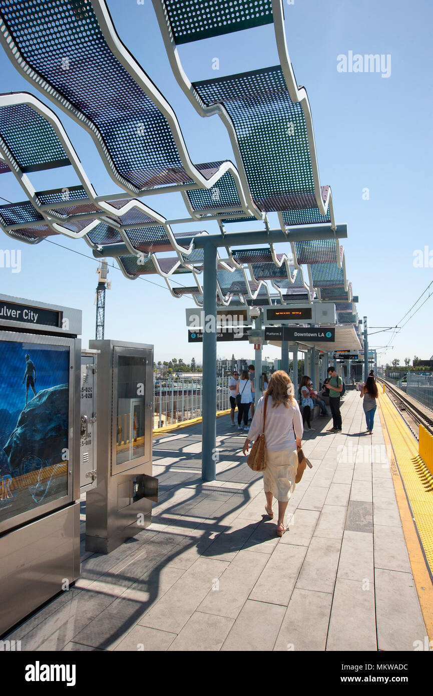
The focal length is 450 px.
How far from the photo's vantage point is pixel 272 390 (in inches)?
201

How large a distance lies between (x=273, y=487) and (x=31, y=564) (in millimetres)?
2621

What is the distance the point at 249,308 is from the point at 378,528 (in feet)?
27.3

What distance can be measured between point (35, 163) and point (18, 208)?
968 millimetres

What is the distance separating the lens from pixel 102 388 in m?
4.68

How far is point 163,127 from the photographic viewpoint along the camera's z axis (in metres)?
4.82

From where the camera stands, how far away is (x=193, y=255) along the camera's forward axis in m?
10.4

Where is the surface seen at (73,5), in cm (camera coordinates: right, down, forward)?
(-111, -266, 352)

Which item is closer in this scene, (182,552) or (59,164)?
(182,552)

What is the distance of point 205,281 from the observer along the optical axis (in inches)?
306

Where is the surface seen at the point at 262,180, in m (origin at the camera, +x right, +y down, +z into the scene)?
(0.61, -2.20, 5.95)

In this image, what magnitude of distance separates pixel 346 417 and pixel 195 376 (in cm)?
600

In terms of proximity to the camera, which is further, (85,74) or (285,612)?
(85,74)

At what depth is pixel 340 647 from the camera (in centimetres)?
297

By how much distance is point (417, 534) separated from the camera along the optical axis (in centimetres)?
493

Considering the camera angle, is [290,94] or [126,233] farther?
[126,233]

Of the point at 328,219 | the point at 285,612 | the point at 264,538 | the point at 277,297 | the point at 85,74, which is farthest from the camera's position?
the point at 277,297

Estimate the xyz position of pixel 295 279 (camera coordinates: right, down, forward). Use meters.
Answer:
(2.29, -1.98, 13.10)

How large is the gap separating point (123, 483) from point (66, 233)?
4039 mm

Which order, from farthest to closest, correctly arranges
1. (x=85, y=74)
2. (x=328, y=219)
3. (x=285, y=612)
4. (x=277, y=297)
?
(x=277, y=297) → (x=328, y=219) → (x=85, y=74) → (x=285, y=612)

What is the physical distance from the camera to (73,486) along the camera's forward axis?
4.06 meters

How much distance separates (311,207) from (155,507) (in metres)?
4.56
